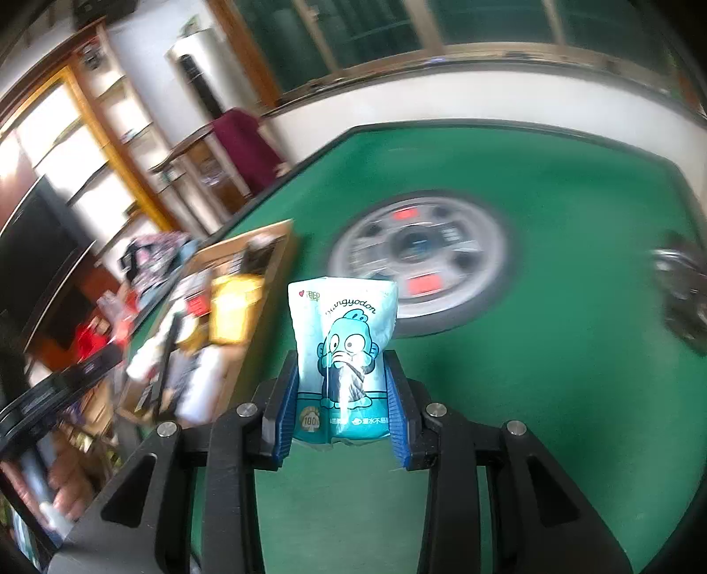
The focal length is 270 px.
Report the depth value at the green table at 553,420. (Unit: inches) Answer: 5 in, roughly.
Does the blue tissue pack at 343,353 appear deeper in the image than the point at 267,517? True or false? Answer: false
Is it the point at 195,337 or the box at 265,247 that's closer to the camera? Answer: The point at 195,337.
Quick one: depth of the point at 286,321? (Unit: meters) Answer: It's roughly 0.28 m from the lens.
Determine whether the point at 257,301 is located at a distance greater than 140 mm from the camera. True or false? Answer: true
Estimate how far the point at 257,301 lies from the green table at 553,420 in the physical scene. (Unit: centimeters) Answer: About 27 cm apart.
